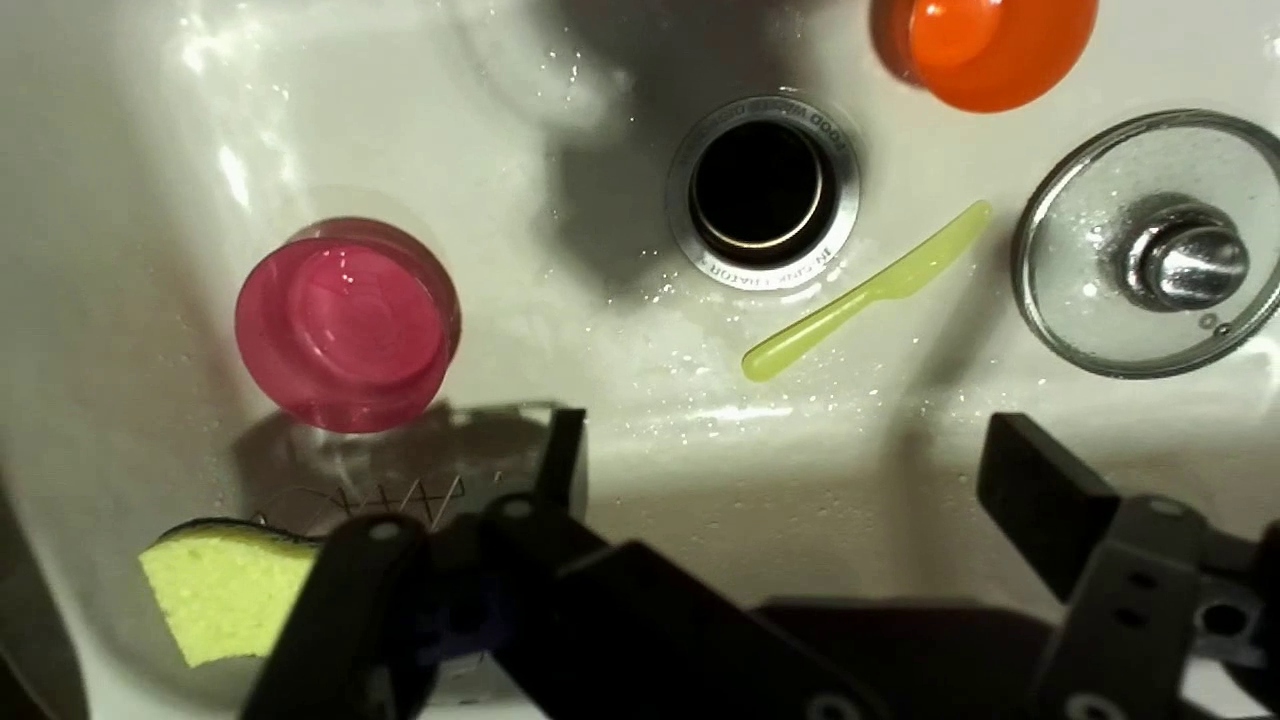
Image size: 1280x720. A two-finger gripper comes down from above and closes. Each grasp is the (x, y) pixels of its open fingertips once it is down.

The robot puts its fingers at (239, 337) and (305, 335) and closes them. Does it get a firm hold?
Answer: No

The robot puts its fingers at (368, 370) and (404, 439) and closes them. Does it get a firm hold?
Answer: Yes

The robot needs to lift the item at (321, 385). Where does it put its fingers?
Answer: [[370, 368], [397, 442]]

